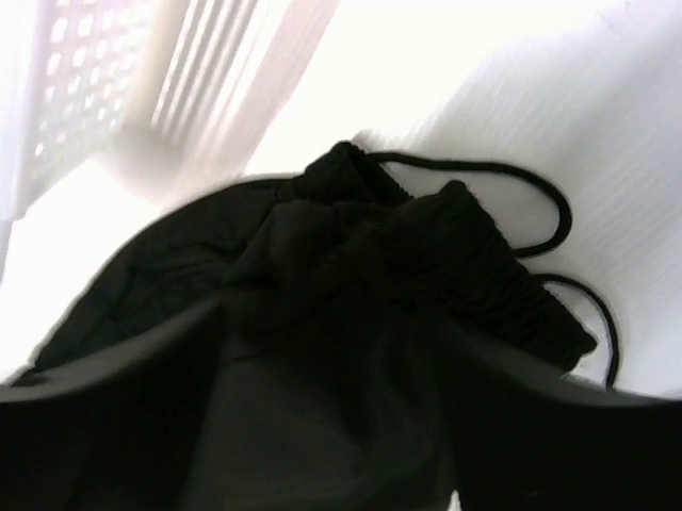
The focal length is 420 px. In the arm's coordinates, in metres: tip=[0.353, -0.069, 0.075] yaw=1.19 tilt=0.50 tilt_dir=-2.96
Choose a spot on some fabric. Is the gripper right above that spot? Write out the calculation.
Fabric: at (263, 357)
Going straight down, the gripper lands at: (323, 308)
Error right in the image: about -0.020 m
Error up in the image: about -0.019 m
Image right, in the arm's axes = (cos(yaw), sin(yaw)) = (cos(1.19), sin(1.19)) = (0.372, 0.928)
Image up, in the arm's axes = (-sin(yaw), cos(yaw)) = (-0.928, 0.372)
Move = error right * image right + error up * image up = -0.020 * (0.372, 0.928) + (-0.019) * (-0.928, 0.372) = (0.010, -0.026) m
Target = tip + move = (0.353, -0.069) + (0.010, -0.026) = (0.363, -0.095) m
Length of the move = sqrt(0.010^2 + (-0.026)^2) = 0.028 m
Lined up (within 0.02 m)? 0.028 >= 0.02, so no
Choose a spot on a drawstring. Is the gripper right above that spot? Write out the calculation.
Drawstring: at (451, 165)
Going straight down, the gripper lands at: (323, 308)
Error right in the image: about 0.036 m
Error up in the image: about 0.039 m
Image right, in the arm's axes = (cos(yaw), sin(yaw)) = (cos(1.19), sin(1.19)) = (0.372, 0.928)
Image up, in the arm's axes = (-sin(yaw), cos(yaw)) = (-0.928, 0.372)
Move = error right * image right + error up * image up = 0.036 * (0.372, 0.928) + 0.039 * (-0.928, 0.372) = (-0.023, 0.048) m
Target = tip + move = (0.353, -0.069) + (-0.023, 0.048) = (0.330, -0.021) m
Length of the move = sqrt((-0.023)^2 + 0.048^2) = 0.053 m
Lined up (within 0.02 m)? 0.053 >= 0.02, so no
